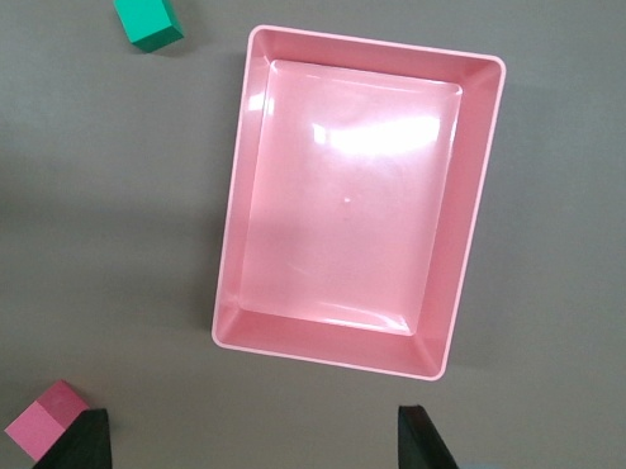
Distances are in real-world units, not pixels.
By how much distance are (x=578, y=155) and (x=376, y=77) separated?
24.4 centimetres

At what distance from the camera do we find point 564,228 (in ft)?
1.901

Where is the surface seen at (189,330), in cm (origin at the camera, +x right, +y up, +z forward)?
(-15.5, -12.0, 60.6)

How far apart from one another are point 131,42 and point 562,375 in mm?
647

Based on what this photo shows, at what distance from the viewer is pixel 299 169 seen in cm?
57.4

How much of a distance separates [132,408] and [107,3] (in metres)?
0.498

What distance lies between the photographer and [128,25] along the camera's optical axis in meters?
0.504

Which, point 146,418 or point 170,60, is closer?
point 170,60

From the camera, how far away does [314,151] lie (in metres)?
0.570

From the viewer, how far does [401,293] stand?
0.594 metres

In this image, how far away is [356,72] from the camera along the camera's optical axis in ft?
1.819

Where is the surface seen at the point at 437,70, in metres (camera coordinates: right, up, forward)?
(0.130, 0.172, 0.519)

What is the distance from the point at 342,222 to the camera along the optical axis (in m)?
0.582

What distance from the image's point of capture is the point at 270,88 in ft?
1.833

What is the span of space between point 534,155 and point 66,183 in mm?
551

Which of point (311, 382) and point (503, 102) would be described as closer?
point (503, 102)

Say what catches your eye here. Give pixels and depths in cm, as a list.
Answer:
- pink bin (366,202): 57.8 cm
